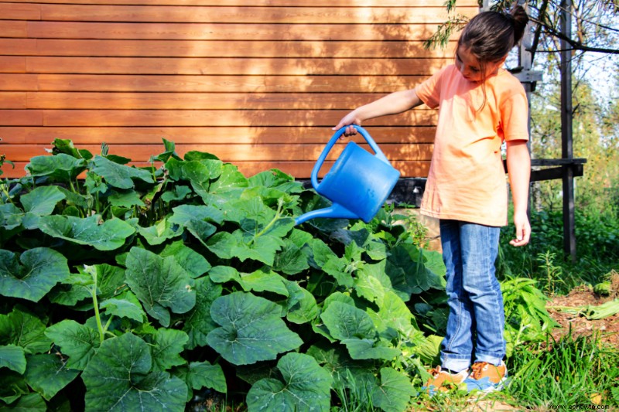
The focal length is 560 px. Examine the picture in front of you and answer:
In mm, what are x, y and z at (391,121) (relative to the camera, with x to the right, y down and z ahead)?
(719, -743, 4910)

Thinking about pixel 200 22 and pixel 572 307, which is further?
pixel 200 22

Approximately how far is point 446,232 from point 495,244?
18 cm

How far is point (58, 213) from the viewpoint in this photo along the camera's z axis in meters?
2.23

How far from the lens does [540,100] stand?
1392cm

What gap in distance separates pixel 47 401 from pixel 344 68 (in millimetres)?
3841

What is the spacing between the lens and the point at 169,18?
15.6 ft

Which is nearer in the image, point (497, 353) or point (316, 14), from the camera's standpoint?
point (497, 353)

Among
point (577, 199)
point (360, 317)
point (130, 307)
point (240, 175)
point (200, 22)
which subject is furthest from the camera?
point (577, 199)

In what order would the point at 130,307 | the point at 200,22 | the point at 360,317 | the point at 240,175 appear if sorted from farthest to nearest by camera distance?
the point at 200,22, the point at 240,175, the point at 360,317, the point at 130,307

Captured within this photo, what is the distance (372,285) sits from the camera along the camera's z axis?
2.20 m

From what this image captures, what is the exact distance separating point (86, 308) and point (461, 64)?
4.76ft

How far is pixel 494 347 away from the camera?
6.50 feet

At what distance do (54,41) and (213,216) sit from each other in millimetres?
3457

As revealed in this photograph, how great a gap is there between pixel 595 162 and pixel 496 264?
8.37 m

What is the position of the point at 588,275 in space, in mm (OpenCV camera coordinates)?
(2010, 502, 4016)

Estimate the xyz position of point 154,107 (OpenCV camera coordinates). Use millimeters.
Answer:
(-1329, -842, 4773)

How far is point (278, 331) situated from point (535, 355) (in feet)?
3.53

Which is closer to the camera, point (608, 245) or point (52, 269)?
point (52, 269)

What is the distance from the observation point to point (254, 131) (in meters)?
4.83

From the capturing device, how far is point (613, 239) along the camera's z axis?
18.6 ft

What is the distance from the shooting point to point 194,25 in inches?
188

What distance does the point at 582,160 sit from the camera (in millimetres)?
4754
